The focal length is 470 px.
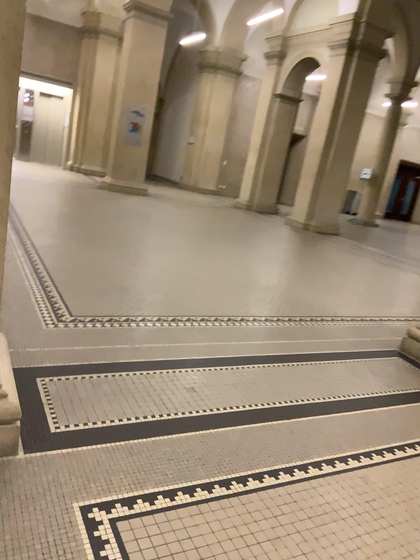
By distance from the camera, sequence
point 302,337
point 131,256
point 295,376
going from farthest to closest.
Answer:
point 131,256 → point 302,337 → point 295,376

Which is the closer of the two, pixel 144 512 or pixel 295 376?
pixel 144 512

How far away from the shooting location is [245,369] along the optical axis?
9.51 ft

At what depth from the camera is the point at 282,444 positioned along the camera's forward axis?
7.16ft

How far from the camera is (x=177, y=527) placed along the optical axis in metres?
1.58

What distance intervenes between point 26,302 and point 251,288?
2218mm

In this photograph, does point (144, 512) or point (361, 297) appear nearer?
point (144, 512)

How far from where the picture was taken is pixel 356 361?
3396 mm

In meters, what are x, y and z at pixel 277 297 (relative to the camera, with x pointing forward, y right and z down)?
(4.54, 0.67, 0.23)

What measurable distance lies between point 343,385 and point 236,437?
1057 millimetres

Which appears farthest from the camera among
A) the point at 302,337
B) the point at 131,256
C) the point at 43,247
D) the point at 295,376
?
the point at 131,256

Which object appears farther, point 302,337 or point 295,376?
point 302,337

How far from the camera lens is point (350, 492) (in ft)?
6.35

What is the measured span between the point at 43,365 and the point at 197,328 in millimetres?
1235

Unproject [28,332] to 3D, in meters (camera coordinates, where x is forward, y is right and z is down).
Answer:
(2.80, -1.09, 0.35)

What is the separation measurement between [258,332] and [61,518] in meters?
2.24

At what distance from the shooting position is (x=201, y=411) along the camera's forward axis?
7.64 ft

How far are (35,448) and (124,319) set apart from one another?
5.03 feet

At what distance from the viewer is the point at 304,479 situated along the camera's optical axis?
6.43 ft

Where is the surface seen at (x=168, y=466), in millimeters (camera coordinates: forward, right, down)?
(1872, -164, 771)

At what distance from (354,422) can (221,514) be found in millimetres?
1101

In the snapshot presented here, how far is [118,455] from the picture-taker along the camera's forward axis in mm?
1868

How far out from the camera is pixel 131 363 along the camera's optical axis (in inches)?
106
